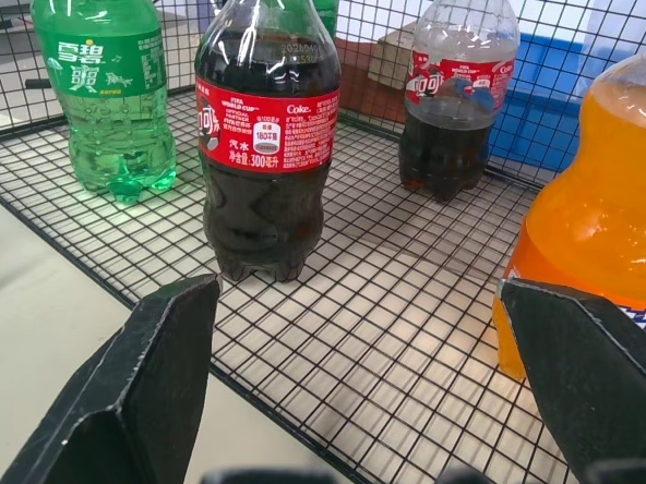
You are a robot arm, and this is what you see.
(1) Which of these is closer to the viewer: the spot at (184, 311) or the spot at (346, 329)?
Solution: the spot at (184, 311)
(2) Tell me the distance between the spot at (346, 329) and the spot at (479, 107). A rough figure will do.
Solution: 16 cm
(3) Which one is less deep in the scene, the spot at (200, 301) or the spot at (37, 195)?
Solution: the spot at (200, 301)
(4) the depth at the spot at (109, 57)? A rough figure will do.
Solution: 22 cm
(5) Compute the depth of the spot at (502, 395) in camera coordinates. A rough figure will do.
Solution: 19 cm
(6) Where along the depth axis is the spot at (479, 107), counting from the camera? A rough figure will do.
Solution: 27 cm
